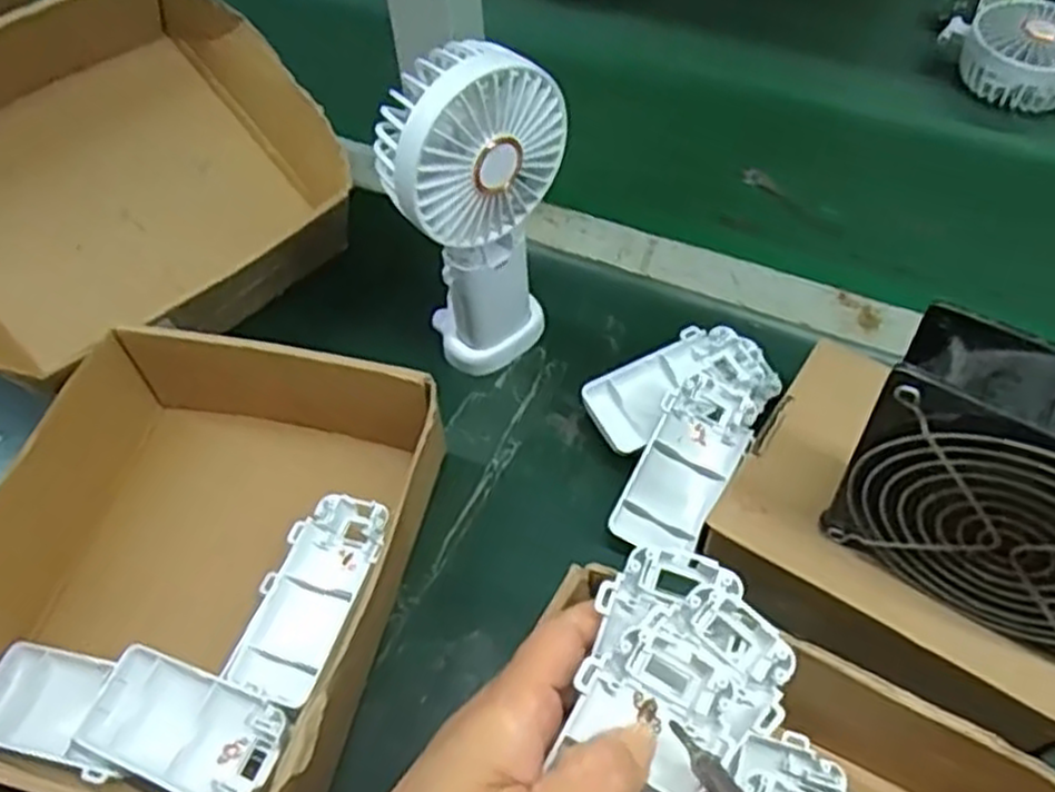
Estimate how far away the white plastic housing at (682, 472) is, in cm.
43.3
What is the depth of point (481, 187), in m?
0.410
